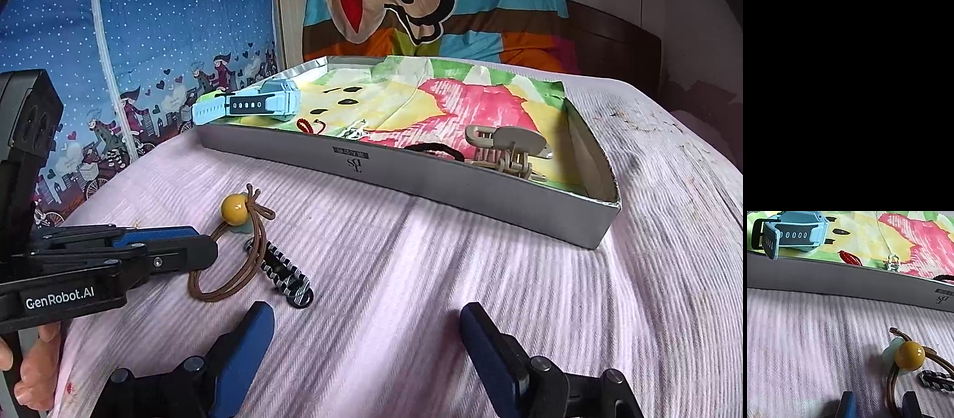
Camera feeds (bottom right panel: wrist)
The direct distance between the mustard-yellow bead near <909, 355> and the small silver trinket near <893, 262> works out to 14 centimetres.
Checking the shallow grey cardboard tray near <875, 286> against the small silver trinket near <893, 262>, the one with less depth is the shallow grey cardboard tray.
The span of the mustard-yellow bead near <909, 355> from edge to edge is 2 centimetres.
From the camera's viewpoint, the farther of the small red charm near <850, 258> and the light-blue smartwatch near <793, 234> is the small red charm.
